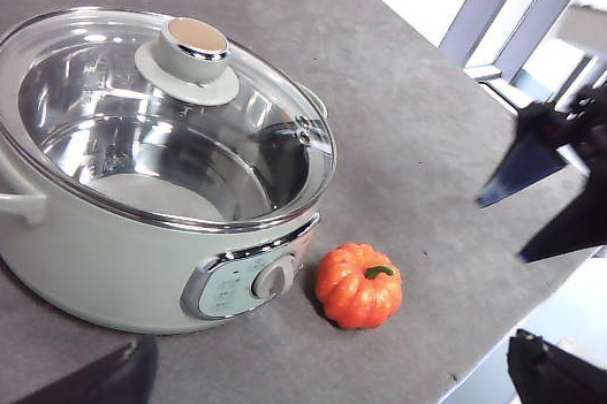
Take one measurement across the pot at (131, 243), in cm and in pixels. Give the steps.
Actual span ≈ 22.2 cm
Edges: (80, 319), (200, 21)
Span in the image = √((200 - 80)² + (319 - 21)²) = 321 px
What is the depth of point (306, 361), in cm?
44.5
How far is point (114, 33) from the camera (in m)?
0.421
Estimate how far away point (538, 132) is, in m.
0.368
